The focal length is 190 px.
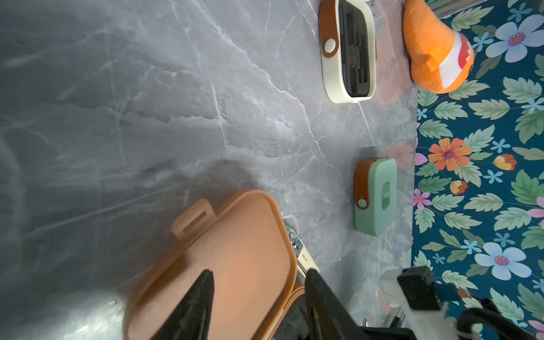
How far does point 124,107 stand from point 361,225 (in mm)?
309

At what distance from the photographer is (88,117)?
88 millimetres

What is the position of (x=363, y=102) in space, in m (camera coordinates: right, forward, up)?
(0.155, 0.291, 0.099)

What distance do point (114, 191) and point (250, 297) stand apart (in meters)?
0.11

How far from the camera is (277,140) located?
170 millimetres

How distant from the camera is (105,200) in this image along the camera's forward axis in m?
0.09

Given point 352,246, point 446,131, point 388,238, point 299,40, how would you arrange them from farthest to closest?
point 446,131 > point 388,238 > point 352,246 > point 299,40

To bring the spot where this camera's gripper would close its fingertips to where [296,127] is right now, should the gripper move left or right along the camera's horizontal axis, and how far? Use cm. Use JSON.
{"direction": "right", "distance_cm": 3.3}

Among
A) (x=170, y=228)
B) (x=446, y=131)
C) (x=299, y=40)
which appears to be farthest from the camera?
(x=446, y=131)

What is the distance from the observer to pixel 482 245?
1.679ft

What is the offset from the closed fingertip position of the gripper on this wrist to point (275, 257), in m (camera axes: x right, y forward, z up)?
(0.010, 0.056, -0.014)

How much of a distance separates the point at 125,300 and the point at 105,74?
0.11 metres

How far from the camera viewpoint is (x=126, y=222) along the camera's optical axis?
0.326ft

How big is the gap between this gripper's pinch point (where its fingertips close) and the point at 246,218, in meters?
0.04

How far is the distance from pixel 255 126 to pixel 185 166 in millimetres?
63

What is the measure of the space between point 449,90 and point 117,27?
0.60 metres

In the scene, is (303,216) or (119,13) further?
(303,216)

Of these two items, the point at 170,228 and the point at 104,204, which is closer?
the point at 104,204

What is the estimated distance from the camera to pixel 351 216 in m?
0.28

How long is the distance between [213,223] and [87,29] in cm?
10.7

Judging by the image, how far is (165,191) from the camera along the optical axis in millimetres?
111

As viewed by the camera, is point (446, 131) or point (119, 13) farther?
point (446, 131)

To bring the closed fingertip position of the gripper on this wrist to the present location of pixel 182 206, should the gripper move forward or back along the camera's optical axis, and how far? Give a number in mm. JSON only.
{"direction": "forward", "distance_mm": 22}

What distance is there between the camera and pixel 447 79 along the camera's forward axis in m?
0.40

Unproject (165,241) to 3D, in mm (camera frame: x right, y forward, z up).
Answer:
(-58, 112, -39)

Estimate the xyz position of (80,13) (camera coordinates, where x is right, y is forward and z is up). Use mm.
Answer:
(-81, 84, 66)

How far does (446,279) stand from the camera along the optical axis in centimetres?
57.1
